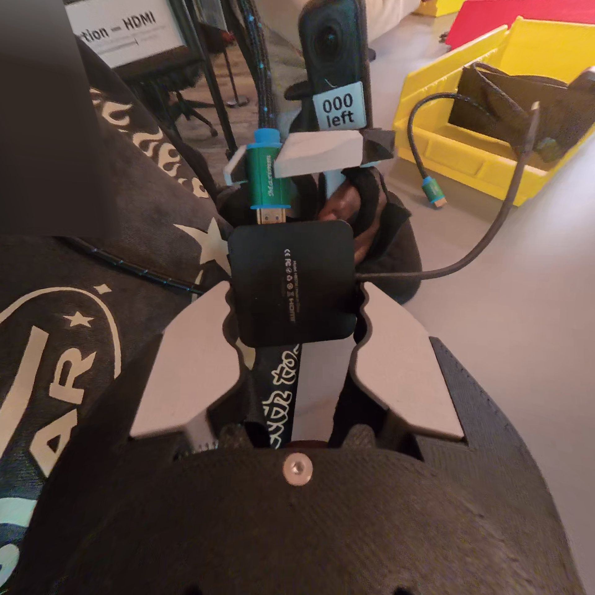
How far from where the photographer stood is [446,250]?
290mm

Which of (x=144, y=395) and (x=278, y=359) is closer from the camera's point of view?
(x=144, y=395)

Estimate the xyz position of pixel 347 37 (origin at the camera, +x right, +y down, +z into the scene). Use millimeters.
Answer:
(34, -175, 168)

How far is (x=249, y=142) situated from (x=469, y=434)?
2.436 meters

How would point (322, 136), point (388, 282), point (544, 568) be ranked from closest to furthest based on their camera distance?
point (544, 568), point (322, 136), point (388, 282)

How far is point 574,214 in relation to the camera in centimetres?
30.0

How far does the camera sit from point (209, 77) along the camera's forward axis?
593 mm

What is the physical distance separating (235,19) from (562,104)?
0.660m

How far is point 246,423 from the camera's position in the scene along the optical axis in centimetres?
18.7

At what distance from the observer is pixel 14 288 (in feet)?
0.347

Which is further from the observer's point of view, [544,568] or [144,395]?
[144,395]

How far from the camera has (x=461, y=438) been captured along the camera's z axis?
0.060m

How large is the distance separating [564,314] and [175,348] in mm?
328

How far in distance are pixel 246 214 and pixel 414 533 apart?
0.175 metres

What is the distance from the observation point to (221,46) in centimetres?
250.6

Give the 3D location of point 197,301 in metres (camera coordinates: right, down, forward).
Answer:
(-0.043, 0.002, 0.106)

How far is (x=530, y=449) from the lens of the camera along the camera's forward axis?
18.0cm

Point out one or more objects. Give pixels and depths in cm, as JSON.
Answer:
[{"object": "black square HDMI switch", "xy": [291, 283], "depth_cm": 12.1}, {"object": "grey table", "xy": [483, 321], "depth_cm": 23.8}, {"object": "yellow bin", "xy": [462, 155], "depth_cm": 31.1}]
